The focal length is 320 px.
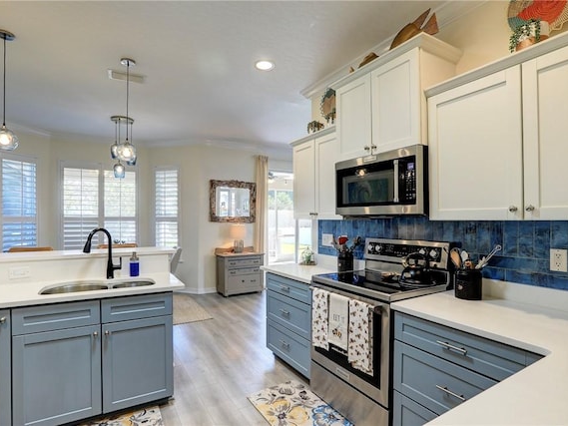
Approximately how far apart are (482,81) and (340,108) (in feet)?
3.40

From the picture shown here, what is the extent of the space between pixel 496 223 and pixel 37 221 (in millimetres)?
5983

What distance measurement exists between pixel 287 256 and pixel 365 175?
466cm

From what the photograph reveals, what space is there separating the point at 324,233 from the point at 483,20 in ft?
6.77

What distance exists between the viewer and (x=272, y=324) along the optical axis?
3070 mm

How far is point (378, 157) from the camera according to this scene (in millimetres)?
2214

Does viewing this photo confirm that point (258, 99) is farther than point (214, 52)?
Yes

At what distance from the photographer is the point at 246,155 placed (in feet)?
20.0

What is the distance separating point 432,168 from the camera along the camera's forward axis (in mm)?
1985

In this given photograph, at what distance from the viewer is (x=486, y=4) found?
2023 millimetres

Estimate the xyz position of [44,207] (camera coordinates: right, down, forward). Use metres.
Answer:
(-3.88, -0.10, 5.07)

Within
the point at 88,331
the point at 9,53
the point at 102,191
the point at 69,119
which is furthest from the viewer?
the point at 102,191

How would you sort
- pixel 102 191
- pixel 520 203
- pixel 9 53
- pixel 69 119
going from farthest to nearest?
pixel 102 191
pixel 69 119
pixel 9 53
pixel 520 203

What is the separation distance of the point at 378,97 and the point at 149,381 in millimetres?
2566

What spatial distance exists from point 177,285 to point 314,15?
215 cm

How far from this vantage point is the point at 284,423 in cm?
214

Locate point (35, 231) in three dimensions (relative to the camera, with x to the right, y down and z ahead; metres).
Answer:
(-3.91, 0.30, 4.92)

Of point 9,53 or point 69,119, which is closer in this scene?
point 9,53

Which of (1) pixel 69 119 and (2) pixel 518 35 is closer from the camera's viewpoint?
(2) pixel 518 35

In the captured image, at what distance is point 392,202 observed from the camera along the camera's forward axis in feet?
6.99

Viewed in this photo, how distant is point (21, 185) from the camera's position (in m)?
4.69

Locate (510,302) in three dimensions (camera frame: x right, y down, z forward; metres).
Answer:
(1.27, 0.50, 1.81)

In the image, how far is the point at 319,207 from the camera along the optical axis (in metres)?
2.99
